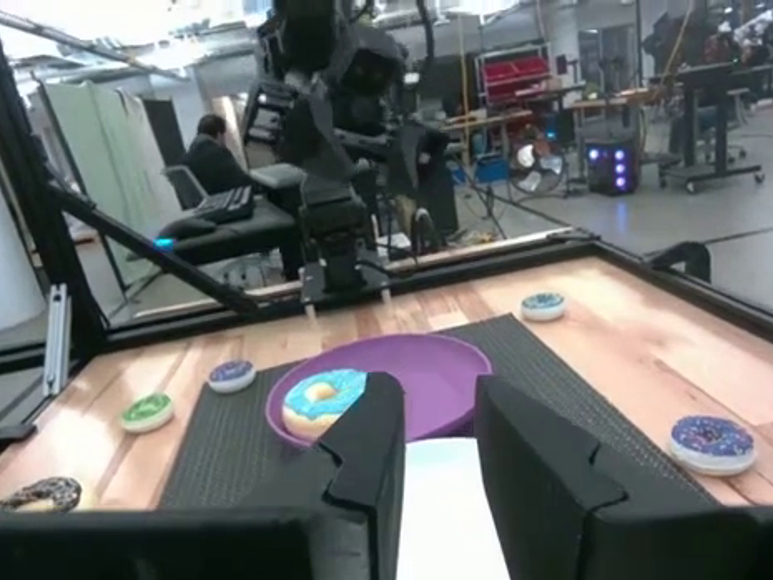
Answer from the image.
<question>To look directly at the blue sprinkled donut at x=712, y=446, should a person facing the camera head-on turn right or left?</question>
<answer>left</answer>
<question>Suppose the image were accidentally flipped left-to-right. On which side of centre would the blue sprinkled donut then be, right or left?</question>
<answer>left</answer>
